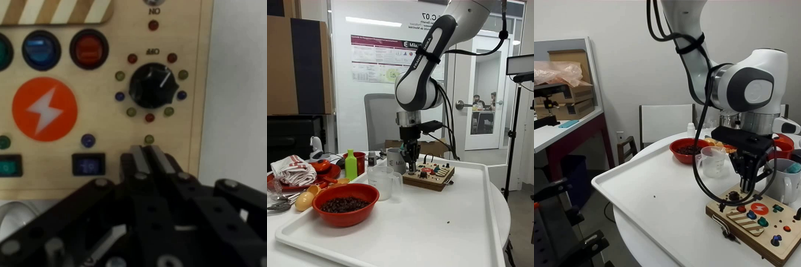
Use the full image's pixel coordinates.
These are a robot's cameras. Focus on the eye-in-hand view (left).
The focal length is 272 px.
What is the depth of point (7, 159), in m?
0.175
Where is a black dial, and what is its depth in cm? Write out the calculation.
Pixel: (152, 89)
Endpoints: (143, 107), (163, 64)
Apparent span = √((163 − 143)² + (107 − 64)²) = 47 px
Physical span ≈ 2.6 cm
Depth = focal length × physical span ÷ apparent span = 272 × 2.6 ÷ 47 = 15.0 cm
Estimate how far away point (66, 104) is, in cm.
16.6
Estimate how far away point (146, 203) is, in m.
0.100
